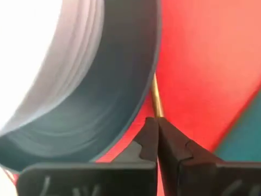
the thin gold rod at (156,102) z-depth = 12.6 cm
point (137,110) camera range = 13.2 cm
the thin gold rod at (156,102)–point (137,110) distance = 1.6 cm
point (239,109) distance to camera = 10.8 cm
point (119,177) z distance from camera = 3.5 cm
